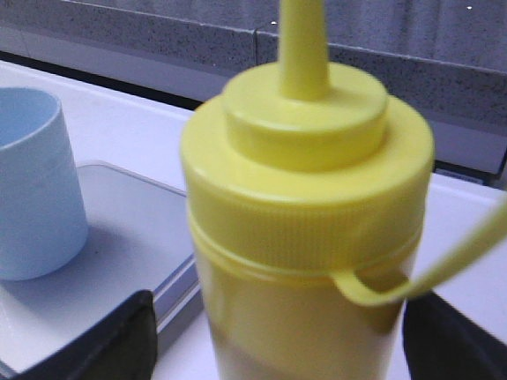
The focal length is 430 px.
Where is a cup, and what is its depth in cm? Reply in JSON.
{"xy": [44, 227], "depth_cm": 21.8}
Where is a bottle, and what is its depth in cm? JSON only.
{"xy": [309, 162], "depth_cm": 8.9}
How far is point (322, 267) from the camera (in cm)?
9.1
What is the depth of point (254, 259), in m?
0.093
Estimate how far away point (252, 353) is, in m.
0.116
